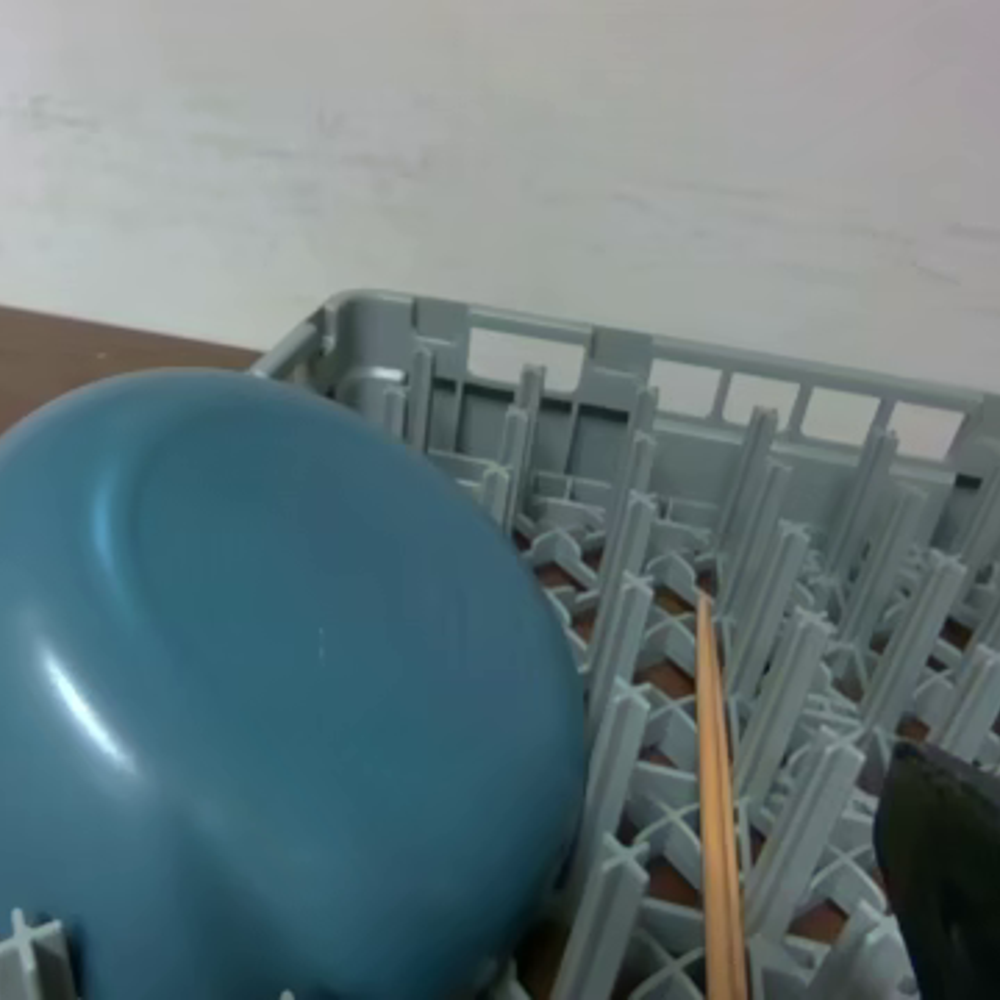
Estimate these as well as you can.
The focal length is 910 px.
Operator: you're the gripper. is the light blue cup less than 22 cm from your fingertips? Write 1 for yes and 0 for no.
Robot: 1
